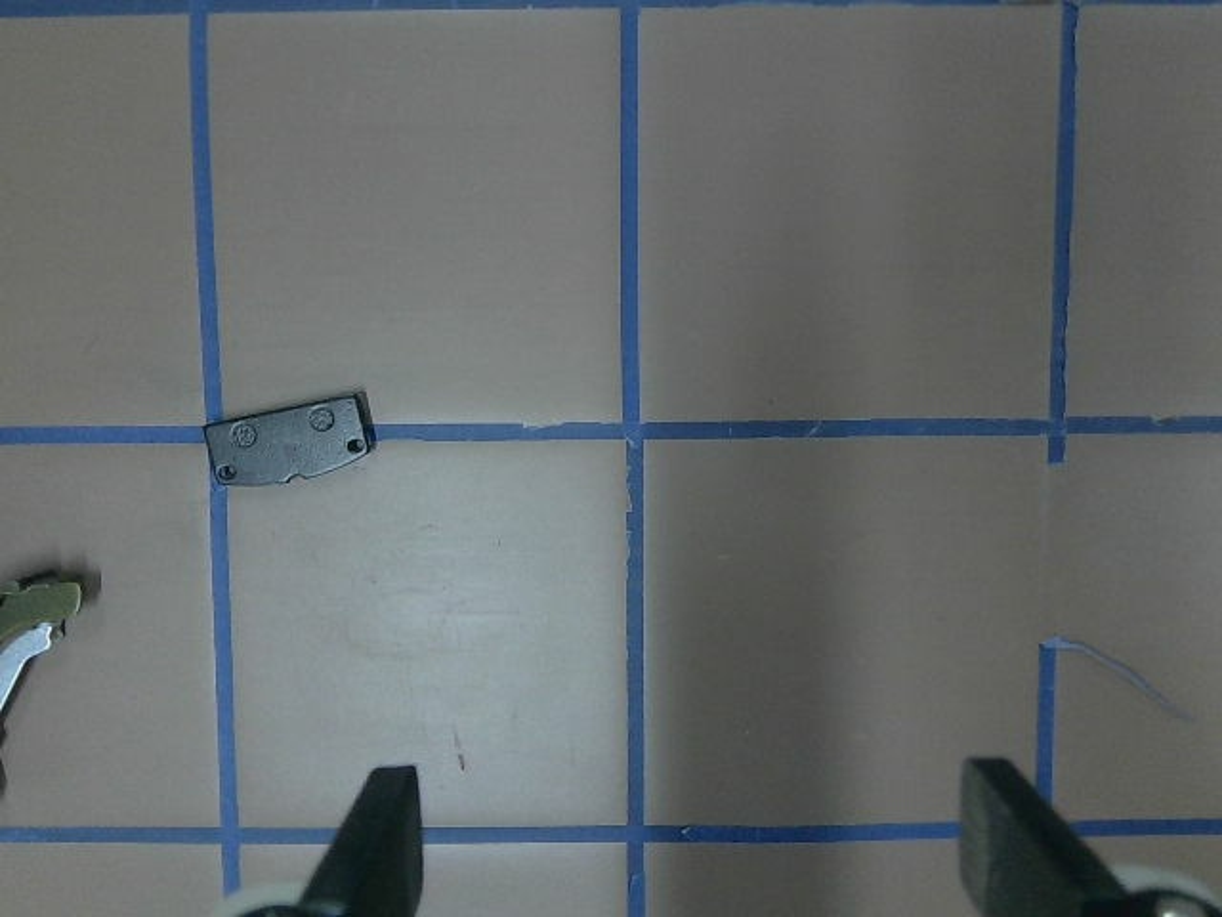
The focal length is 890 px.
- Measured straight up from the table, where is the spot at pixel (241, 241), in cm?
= 0.0
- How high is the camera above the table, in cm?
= 50.8
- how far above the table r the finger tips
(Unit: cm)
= 35.2
